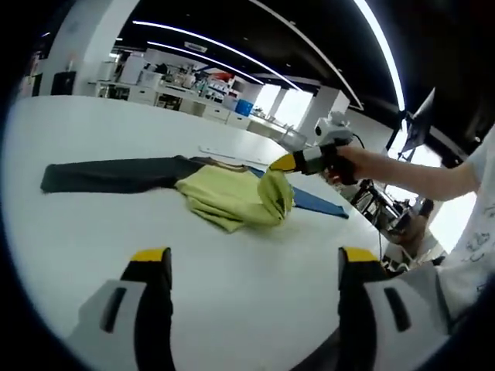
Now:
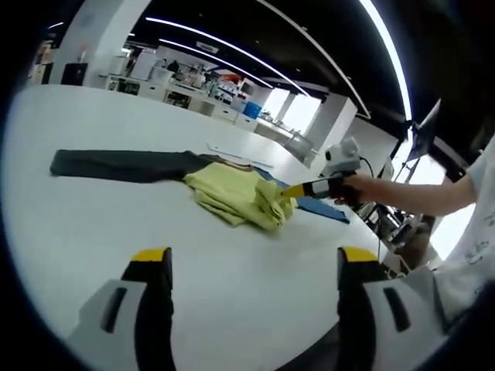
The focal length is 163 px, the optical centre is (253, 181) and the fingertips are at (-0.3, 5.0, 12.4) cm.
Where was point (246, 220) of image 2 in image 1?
[243, 224]
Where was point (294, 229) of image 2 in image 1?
[292, 228]
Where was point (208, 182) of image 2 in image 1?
[200, 188]
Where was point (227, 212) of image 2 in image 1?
[222, 217]
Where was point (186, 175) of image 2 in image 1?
[177, 181]
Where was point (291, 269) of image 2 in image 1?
[291, 271]
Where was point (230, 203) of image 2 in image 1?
[224, 207]
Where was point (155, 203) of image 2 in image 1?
[147, 214]
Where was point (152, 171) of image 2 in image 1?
[143, 179]
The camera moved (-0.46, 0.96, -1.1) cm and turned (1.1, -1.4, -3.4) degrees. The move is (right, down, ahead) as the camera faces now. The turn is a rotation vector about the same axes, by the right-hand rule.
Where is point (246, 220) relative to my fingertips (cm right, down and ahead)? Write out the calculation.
In image 1: (243, 224)
Lens distortion: small
With the camera's turn undone = (243, 224) rotated by (-1.1, 1.4, 3.4) degrees = (244, 227)
Shift in y = 227 - 220 = 7 px, too small to triangulate
Estimated depth ~ 31.2 cm
Right of the camera = (x - centre x) * depth / focal length = (246 - 253) * 31.2 / 163 = -1.3 cm
Down from the camera = (y - centre y) * depth / focal length = (220 - 181) * 31.2 / 163 = 7.5 cm
Offset = (right, down, depth) - fingertips = (-1.3, 7.5, 31.2) - (-0.3, 5.0, 12.4) = (-1.0, 2.5, 18.8) cm
Between the fingers? no
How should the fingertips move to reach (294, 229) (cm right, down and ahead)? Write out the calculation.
In image 1: (292, 228)
Lens distortion: small
With the camera's turn undone = (292, 228) rotated by (-1.1, 1.4, 3.4) degrees = (293, 234)
Shift in y = 234 - 229 = 5 px, too small to triangulate
Estimated depth ~ 36.5 cm
Right of the camera ~ 9.6 cm
Down from the camera ~ 11.2 cm
Offset = (right, down, depth) - fingertips = (9.6, 11.2, 36.5) - (-0.3, 5.0, 12.4) = (9.9, 6.2, 24.1) cm
Between the fingers? no
